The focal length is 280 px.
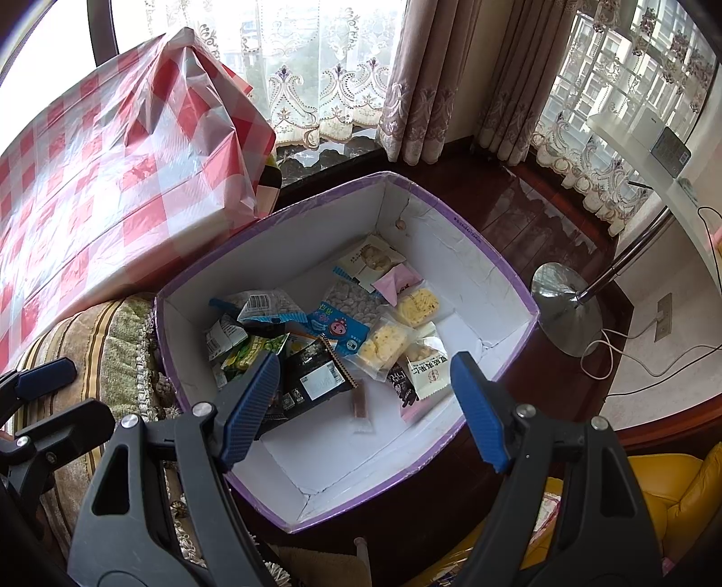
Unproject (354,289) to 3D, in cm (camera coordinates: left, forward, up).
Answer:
(1.4, 34.3, -1.1)

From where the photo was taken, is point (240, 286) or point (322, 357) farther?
point (240, 286)

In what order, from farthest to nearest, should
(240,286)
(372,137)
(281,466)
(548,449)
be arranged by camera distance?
(372,137), (240,286), (281,466), (548,449)

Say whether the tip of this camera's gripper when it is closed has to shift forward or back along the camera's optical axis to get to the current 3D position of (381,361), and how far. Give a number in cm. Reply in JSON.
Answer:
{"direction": "forward", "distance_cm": 15.4}

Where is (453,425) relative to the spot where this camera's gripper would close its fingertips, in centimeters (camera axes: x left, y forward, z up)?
(-6.8, 6.1, -7.8)

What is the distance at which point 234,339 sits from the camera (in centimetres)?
26.2

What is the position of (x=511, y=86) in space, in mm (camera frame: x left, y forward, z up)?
(-713, 978, 949)

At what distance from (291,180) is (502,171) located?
128.7cm

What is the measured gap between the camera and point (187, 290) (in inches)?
9.34

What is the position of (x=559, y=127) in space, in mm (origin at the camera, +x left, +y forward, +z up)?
(-1018, 1026, 805)

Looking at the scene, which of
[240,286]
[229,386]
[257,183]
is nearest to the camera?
[229,386]

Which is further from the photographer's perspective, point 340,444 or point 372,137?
point 372,137

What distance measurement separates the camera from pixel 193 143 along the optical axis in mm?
260

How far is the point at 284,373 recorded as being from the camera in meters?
0.27

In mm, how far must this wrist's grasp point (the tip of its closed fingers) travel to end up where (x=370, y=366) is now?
162

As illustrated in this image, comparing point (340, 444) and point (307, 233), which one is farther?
point (307, 233)

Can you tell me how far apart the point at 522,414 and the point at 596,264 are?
1737 mm

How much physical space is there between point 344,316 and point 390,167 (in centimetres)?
108.4

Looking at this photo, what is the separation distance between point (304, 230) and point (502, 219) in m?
1.27

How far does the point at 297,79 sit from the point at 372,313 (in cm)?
91.5

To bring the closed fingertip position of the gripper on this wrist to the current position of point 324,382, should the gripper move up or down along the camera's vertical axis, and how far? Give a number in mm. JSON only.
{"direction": "down", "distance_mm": 63}

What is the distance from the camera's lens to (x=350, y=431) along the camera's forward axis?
0.880ft

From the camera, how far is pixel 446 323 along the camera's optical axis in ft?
1.13

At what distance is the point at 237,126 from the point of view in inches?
15.15

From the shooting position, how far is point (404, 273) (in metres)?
0.36

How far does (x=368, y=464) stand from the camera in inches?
9.73

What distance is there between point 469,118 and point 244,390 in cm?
155.5
